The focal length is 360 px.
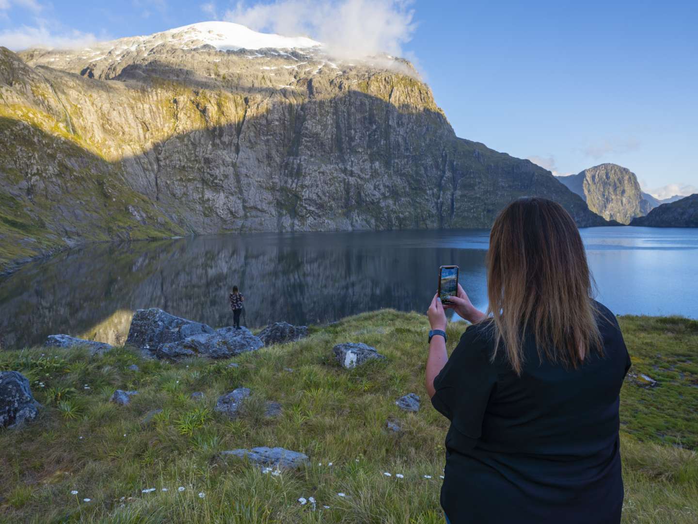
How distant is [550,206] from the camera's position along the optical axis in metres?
2.27

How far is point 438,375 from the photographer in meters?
2.28

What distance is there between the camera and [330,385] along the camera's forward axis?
27.8 feet

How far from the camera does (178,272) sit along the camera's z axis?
164 ft

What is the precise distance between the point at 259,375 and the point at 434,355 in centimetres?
751

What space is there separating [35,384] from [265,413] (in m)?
5.71

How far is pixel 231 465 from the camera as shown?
4856 millimetres

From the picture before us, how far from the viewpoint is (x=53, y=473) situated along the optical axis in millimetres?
5213

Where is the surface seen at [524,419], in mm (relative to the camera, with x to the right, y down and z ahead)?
(923, 830, 1903)

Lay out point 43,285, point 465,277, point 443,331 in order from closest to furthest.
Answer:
1. point 443,331
2. point 43,285
3. point 465,277

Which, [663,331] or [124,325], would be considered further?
[124,325]

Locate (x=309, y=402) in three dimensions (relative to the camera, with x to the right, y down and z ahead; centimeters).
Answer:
(-84, 297, 745)

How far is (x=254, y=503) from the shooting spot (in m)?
3.47

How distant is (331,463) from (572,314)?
13.2ft

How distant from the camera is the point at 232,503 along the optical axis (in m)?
3.57

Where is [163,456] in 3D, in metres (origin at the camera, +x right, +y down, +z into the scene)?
(-2.88, 3.03, 5.45)

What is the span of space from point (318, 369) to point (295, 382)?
816mm

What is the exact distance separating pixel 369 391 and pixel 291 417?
2.32m

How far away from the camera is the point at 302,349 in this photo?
1177cm

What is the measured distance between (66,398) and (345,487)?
7257 mm

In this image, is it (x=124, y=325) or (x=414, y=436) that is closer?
(x=414, y=436)

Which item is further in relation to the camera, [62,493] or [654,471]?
[654,471]

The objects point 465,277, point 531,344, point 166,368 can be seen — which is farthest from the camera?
point 465,277
